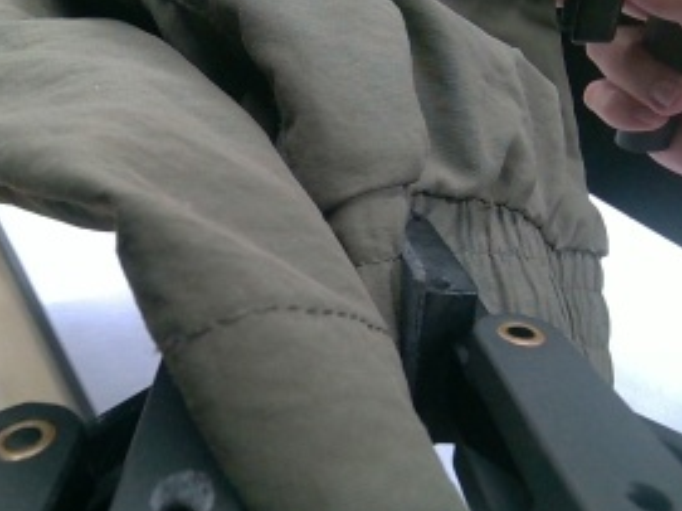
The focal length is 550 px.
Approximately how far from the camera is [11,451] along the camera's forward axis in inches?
2.26

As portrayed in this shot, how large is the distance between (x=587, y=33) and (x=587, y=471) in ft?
0.833

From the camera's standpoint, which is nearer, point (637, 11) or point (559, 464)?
point (559, 464)

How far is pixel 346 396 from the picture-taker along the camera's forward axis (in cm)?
6.2

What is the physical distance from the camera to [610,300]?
471 mm

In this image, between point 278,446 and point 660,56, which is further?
point 660,56

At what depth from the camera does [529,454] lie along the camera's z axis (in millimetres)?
62

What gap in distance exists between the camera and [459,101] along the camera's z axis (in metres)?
0.135

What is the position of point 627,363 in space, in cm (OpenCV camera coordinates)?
(20.0, 7.6, 41.2)

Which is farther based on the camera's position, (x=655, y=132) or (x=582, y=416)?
(x=655, y=132)

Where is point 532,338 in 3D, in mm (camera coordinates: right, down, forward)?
(26, 11, 80)

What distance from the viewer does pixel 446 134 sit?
0.136m

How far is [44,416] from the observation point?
63 millimetres

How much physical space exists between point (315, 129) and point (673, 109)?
0.219 metres

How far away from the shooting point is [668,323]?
0.467m

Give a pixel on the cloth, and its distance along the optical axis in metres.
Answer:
[247,192], 0.075 metres
